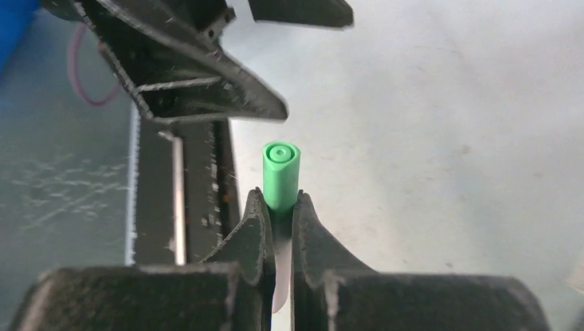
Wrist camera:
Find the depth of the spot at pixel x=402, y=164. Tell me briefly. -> Looking through the camera, the spot at pixel x=402, y=164 is about 39.0 centimetres away.
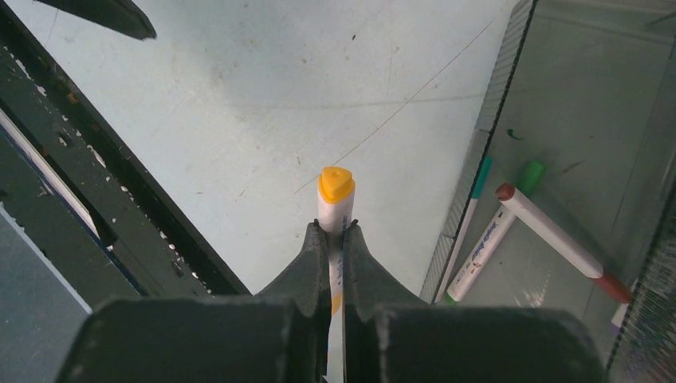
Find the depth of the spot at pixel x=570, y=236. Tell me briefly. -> Looking through the camera, the spot at pixel x=570, y=236 is about 25.1 centimetres away.
